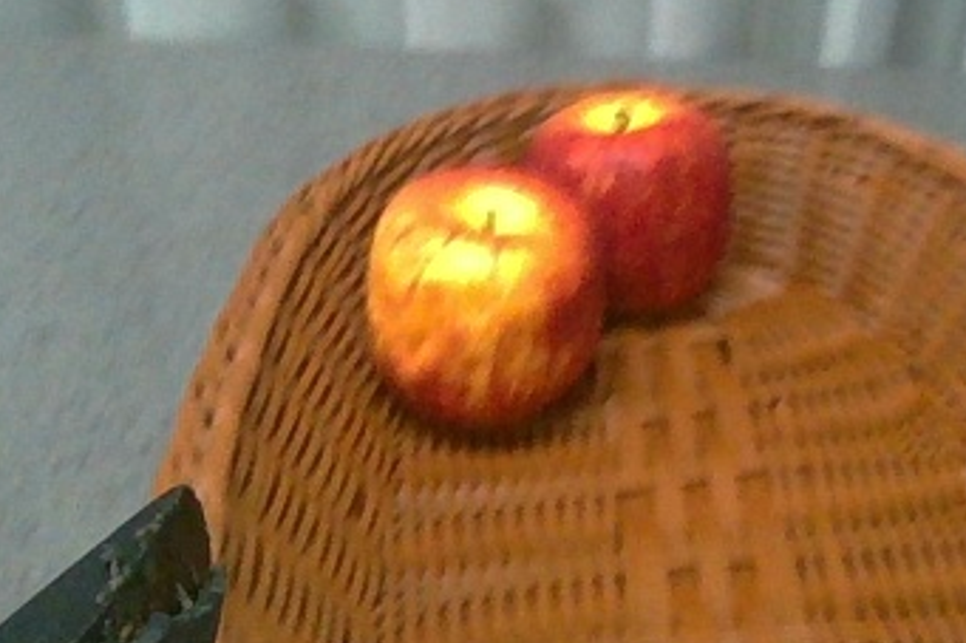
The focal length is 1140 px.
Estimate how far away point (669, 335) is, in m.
0.372
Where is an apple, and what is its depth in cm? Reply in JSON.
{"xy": [485, 276], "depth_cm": 29.4}
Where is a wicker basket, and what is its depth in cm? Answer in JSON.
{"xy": [763, 638], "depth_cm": 26.8}
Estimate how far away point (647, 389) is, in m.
0.350
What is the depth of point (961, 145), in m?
0.556
